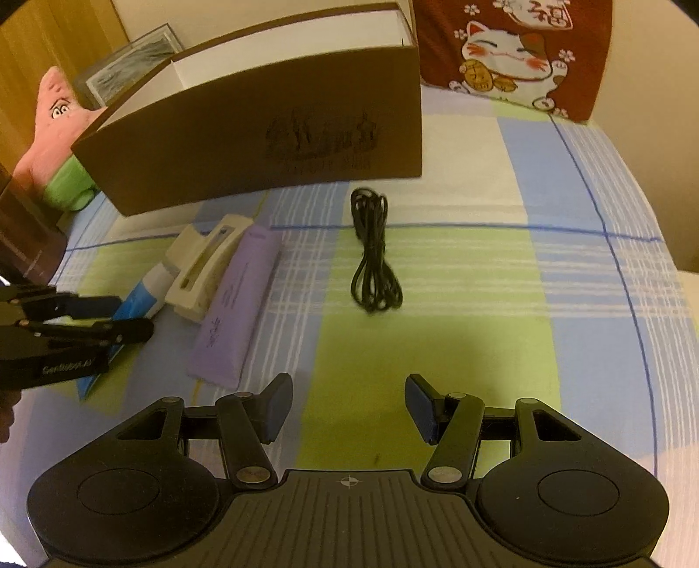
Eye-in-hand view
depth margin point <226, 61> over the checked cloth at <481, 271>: 5.7in
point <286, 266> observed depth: 9.1in
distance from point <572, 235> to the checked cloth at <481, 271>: 3.6in
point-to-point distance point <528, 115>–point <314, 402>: 14.8in
